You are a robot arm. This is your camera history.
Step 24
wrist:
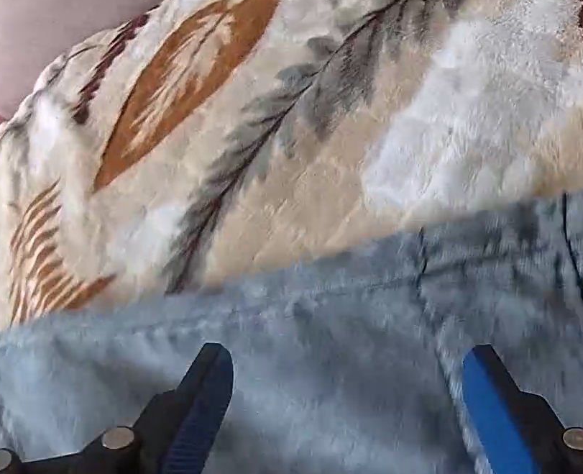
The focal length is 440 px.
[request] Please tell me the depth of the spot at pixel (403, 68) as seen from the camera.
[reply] 18.5 centimeters
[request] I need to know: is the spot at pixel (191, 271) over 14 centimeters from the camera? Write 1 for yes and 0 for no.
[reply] 1
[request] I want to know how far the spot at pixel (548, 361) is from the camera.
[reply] 11.9 centimeters
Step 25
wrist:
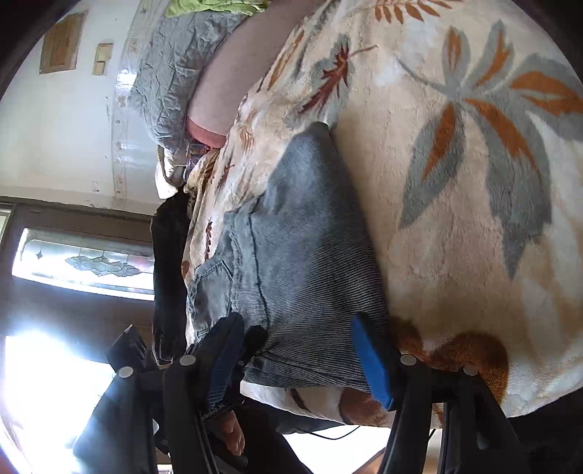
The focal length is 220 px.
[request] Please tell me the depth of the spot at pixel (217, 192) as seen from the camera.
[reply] 53.8 centimeters
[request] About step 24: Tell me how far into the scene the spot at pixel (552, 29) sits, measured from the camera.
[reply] 15.5 centimeters
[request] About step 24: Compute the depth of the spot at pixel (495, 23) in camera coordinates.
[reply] 16.9 centimeters
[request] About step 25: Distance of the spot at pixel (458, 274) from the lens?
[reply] 8.0 centimeters
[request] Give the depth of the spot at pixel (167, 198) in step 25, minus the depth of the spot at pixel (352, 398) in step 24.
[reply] 75.7 centimeters
